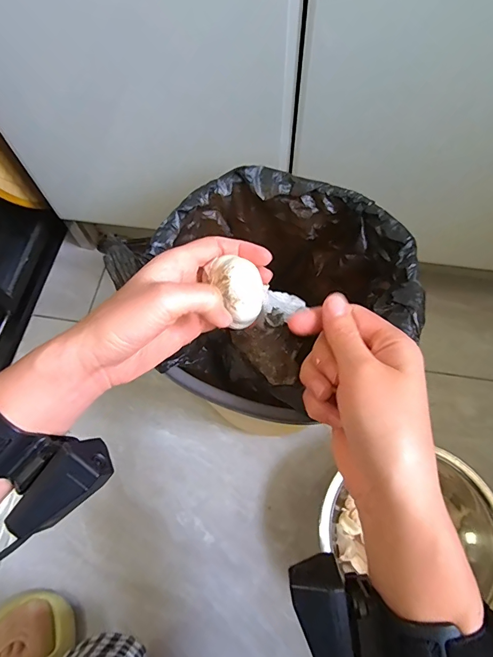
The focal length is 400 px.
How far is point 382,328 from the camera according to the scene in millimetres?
245

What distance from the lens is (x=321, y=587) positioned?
21.7 centimetres

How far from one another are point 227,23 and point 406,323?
57.6 cm

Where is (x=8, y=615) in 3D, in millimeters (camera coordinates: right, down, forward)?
(-272, 329, 462)

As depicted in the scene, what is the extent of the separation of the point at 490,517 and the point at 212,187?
1.444 feet

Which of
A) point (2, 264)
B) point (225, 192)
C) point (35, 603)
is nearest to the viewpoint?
point (225, 192)

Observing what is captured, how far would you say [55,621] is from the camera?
1.506 ft

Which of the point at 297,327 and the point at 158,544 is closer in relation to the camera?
the point at 297,327

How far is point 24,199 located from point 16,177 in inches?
1.16

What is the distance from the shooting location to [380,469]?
202mm

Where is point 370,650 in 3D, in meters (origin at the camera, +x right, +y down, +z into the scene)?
(0.065, 0.170, 0.213)

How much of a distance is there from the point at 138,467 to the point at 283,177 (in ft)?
1.34

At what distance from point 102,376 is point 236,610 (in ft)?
1.26

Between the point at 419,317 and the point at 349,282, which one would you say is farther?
the point at 349,282

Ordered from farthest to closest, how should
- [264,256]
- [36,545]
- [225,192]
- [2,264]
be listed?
[2,264] > [36,545] > [225,192] > [264,256]

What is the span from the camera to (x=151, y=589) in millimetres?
490

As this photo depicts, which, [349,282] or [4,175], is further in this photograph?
[4,175]

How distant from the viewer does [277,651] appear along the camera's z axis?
46.1cm

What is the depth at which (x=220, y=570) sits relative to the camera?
493 millimetres

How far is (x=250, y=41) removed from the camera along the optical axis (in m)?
0.65

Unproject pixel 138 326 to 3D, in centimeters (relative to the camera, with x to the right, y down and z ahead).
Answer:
(-6.2, -0.1, 23.1)

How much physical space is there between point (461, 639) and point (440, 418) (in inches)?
16.09

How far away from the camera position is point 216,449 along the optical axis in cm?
55.2
